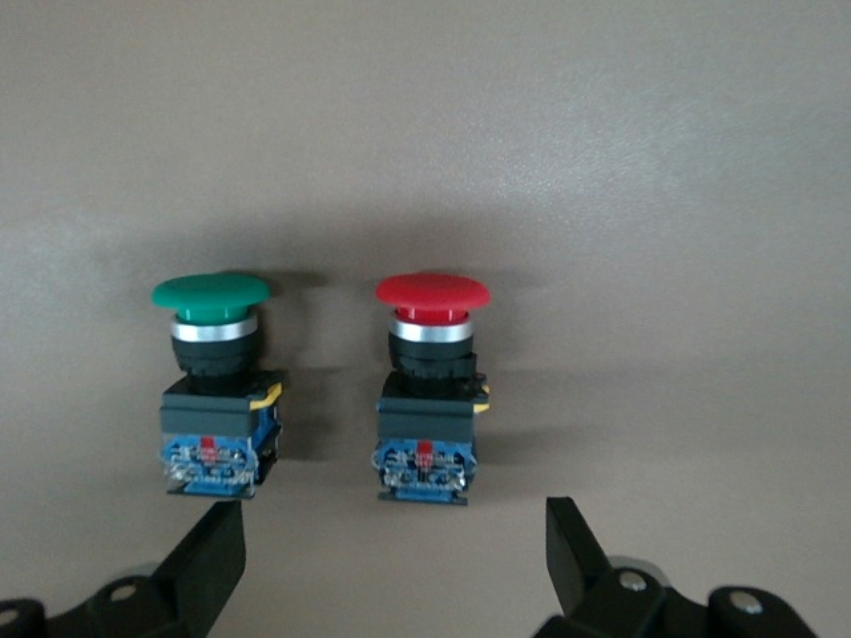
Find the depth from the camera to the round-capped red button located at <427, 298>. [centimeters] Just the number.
17.0
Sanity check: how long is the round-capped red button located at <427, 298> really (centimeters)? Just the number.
3.8
